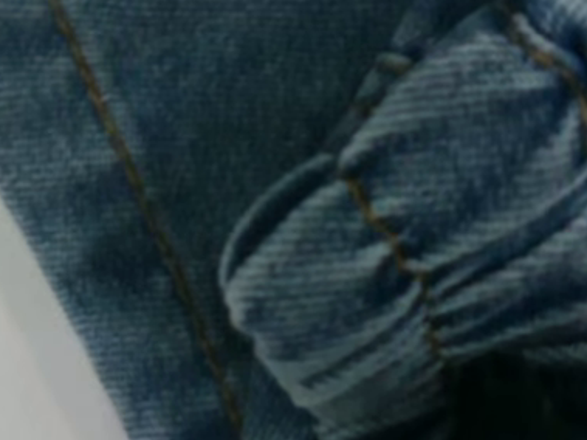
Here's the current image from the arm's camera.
In camera coordinates, pixel [92, 225] has a depth of 12 centimetres.
Looking through the camera, pixel [484, 281] is about 11 centimetres away.
Along the camera's viewing axis, pixel [465, 220] is 11 centimetres out.
The camera is separated from pixel [214, 335] by 13 centimetres.
From the look of it, pixel [528, 409] is 11 centimetres from the camera.
From where the picture was taken, pixel [533, 285] is about 11 centimetres away.
From the viewpoint of this photo, pixel [174, 423] is 13 centimetres away.
